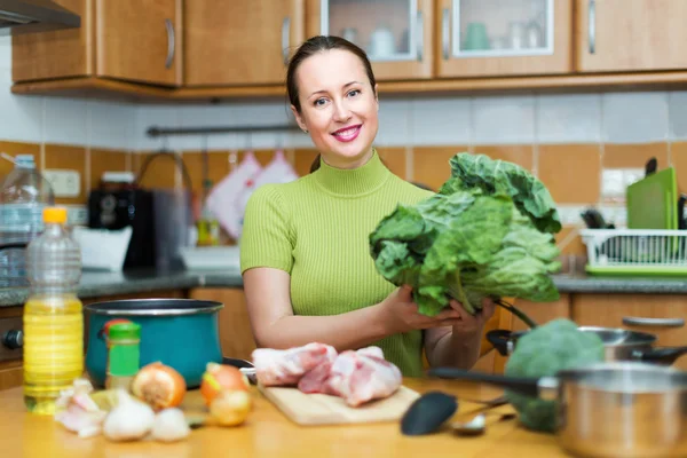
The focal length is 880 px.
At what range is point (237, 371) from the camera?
107 centimetres

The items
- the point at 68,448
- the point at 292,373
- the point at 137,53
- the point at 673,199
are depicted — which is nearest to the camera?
the point at 68,448

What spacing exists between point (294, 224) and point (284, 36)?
146 cm

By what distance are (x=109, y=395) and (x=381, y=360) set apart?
338mm

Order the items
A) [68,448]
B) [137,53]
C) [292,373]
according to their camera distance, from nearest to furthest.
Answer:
[68,448] < [292,373] < [137,53]

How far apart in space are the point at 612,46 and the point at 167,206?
5.65 ft

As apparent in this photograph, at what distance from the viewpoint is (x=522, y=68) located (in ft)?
9.32

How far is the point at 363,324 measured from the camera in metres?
1.40

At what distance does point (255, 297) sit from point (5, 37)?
1.86 meters

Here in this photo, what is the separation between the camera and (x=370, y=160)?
177 cm

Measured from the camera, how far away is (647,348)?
1058mm

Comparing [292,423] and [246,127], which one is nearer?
[292,423]

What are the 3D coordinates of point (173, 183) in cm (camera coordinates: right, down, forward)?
(-67, -18, 344)

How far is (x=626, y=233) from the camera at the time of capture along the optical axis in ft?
8.59

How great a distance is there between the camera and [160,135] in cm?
348

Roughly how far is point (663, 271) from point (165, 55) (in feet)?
5.89

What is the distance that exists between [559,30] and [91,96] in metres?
1.69

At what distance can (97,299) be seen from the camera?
8.08ft

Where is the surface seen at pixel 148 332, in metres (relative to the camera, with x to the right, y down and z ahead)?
(-0.25, 0.13, 1.12)

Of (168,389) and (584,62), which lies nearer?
(168,389)

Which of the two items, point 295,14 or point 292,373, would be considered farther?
point 295,14

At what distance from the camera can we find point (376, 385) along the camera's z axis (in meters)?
1.06

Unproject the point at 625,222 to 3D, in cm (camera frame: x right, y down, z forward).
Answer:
(96, -2, 299)
